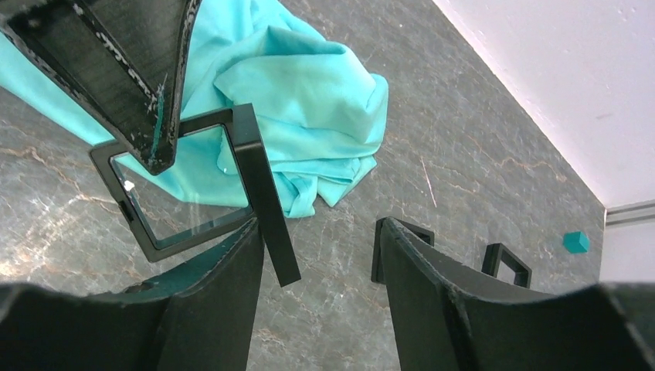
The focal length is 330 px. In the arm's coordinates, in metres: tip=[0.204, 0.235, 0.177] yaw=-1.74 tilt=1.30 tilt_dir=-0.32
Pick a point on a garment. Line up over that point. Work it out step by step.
Garment: at (265, 62)
Spot straight below the gripper: (234, 268)
Gap right in the picture ≈ -0.011 m, after correcting for the viewing angle (in raw pixels, the point is right of the landing spot)
Gap up in the picture ≈ 0.152 m
Picture right, in the arm's axes = (cos(yaw), sin(yaw)) = (cos(-1.74), sin(-1.74)) = (-0.168, -0.986)
Picture up, in the arm's axes = (-sin(yaw), cos(yaw)) = (0.986, -0.168)
Move = gap right × picture right + gap up × picture up = -0.011 × (-0.168, -0.986) + 0.152 × (0.986, -0.168) = (0.152, -0.015) m
Goal = tip + move = (0.204, 0.235) + (0.152, -0.015) = (0.356, 0.220) m
Distance to move = √(0.152² + (-0.015)²) = 0.153 m
Lined up to begin with (within 0.02 m)? 0.153 ≥ 0.02, so no
